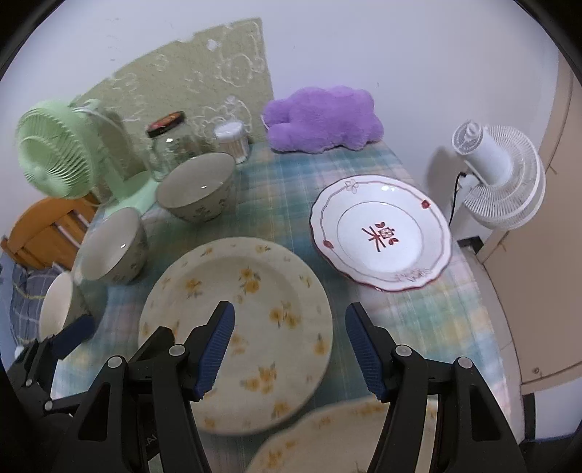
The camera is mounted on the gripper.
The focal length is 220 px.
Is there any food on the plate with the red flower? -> No, that plate has no food on it.
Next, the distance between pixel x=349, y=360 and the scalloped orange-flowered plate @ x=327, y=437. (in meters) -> 0.080 metres
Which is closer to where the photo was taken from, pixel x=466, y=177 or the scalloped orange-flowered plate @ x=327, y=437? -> the scalloped orange-flowered plate @ x=327, y=437
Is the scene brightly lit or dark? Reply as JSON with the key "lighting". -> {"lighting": "bright"}
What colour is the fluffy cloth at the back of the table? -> The fluffy cloth is purple.
